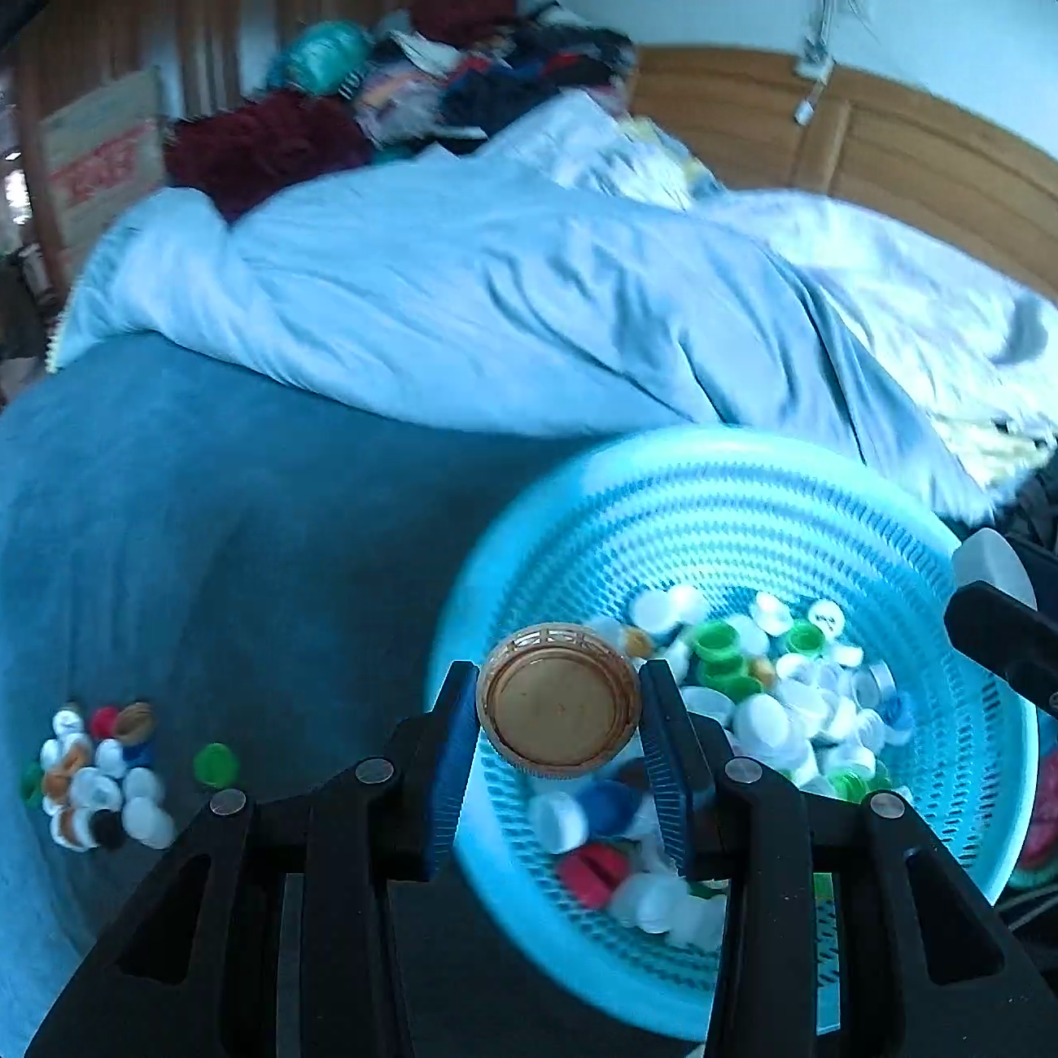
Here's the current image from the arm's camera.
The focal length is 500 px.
(1) Is the claim 'the light blue basket at <715, 489> is not on the left side of the photo' correct?
Solution: yes
(2) For the shortest reach from an image edge to the single green cap at <215, 763>, should the arm enter from the left or right edge?
Solution: left
(3) If someone looked at this image through the back of the sheet, on which side of the single green cap at <215, 763> would they see the brown bottle cap at <557, 706>, left or right?
Solution: left
(4) With equal real widths, which would appear narrower in the image: the brown bottle cap at <557, 706> or the single green cap at <215, 763>?
Solution: the single green cap
(5) If a grayscale depth render shows close things white and distant things black, which would be blacker, the brown bottle cap at <557, 706> or the single green cap at <215, 763>?
Solution: the single green cap
